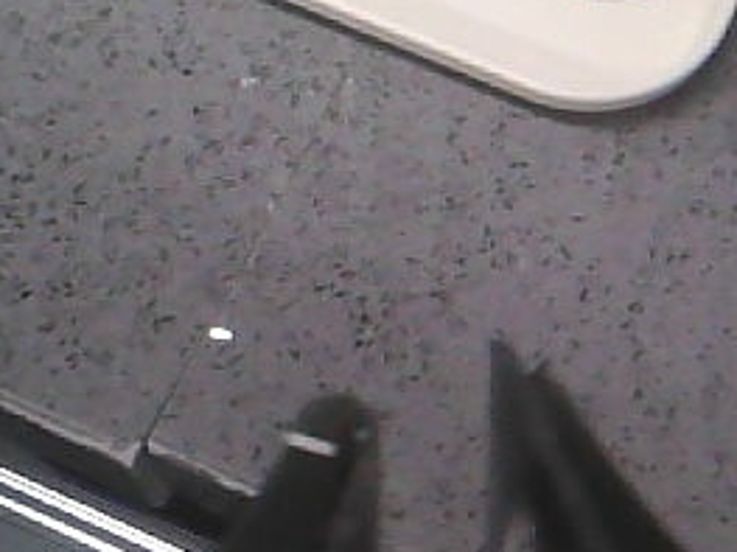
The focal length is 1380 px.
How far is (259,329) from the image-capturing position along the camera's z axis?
11.52 inches

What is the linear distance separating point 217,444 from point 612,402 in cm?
8.0

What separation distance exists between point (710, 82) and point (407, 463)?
0.113 meters

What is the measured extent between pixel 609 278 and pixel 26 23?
0.484 ft

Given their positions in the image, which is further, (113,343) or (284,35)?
(284,35)

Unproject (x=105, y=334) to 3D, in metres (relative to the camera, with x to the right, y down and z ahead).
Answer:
(-0.055, 0.012, 0.293)

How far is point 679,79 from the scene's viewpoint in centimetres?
30.0

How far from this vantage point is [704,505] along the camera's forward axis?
276 millimetres

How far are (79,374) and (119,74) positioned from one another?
0.236 feet

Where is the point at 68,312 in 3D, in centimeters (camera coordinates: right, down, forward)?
(-6.3, 0.7, 29.5)

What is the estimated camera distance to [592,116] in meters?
0.311

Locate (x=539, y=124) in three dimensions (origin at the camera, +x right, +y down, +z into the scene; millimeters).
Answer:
(39, -34, 311)

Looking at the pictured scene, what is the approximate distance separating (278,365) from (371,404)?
0.021 m

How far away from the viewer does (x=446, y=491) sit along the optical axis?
279 millimetres

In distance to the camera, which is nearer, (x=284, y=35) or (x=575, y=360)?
(x=575, y=360)

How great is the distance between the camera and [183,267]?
0.979 ft

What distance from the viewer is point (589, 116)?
311mm

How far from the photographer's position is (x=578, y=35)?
0.316 meters

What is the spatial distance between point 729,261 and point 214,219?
0.112 meters

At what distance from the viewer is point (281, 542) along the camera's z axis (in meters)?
0.091
